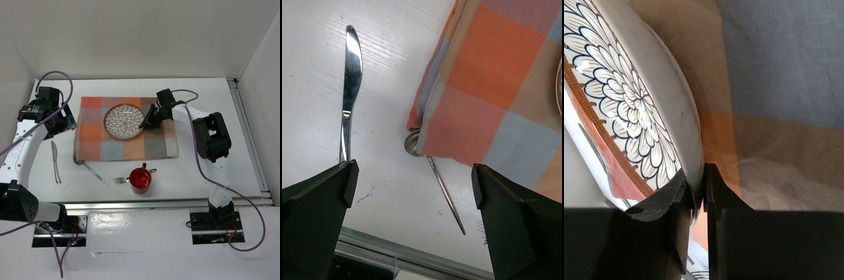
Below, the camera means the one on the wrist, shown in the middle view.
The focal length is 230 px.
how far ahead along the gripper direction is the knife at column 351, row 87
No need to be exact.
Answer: about 17 cm
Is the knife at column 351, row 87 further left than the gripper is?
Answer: yes
